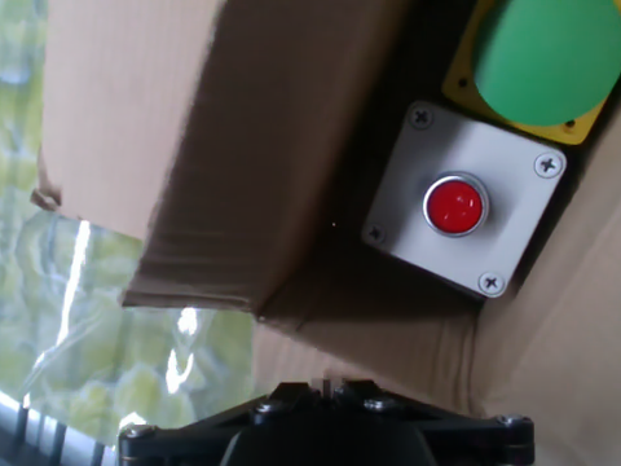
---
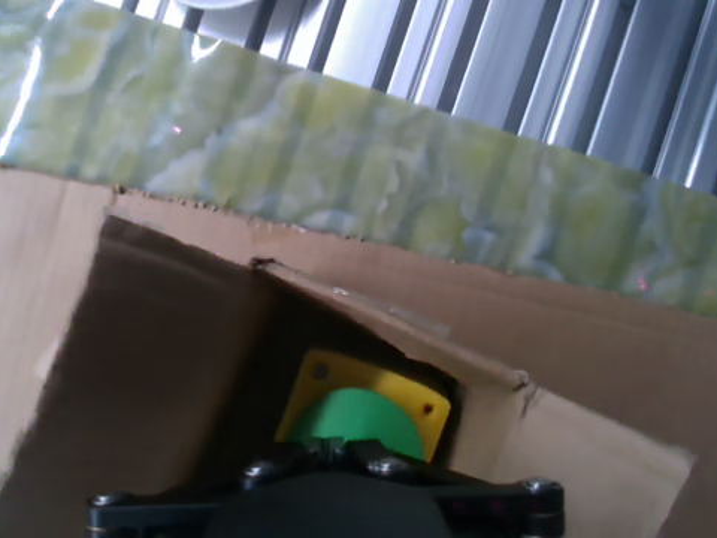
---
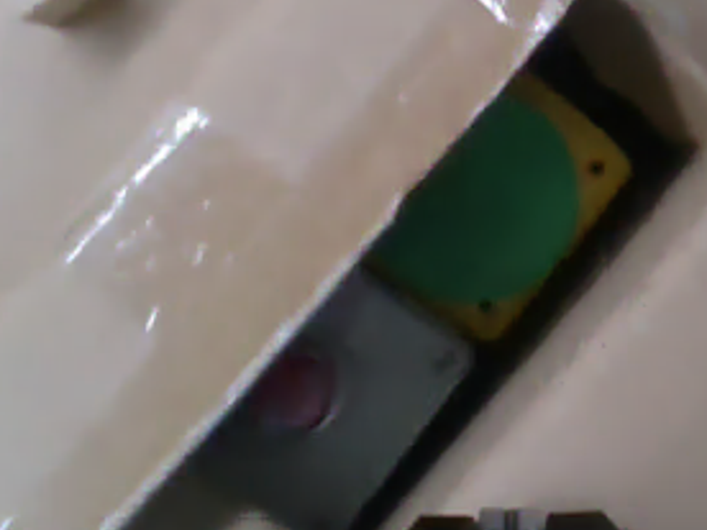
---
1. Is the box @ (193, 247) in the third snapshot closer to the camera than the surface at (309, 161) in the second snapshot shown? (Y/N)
Y
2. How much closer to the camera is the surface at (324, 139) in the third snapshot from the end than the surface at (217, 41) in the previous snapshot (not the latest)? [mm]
153 mm
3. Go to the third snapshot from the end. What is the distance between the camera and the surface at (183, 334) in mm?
453 mm
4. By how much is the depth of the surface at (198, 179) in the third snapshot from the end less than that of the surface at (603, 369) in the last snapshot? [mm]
48 mm
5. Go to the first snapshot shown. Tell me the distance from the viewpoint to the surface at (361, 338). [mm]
255 mm
